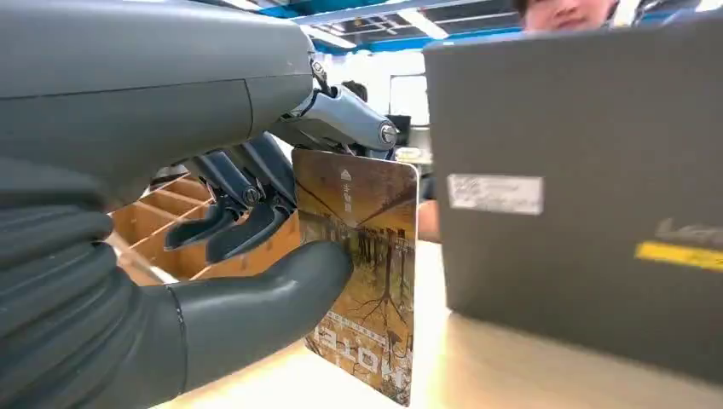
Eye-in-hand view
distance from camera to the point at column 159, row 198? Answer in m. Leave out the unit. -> 0.402
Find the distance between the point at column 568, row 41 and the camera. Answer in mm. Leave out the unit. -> 200
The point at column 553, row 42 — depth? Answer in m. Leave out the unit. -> 0.204
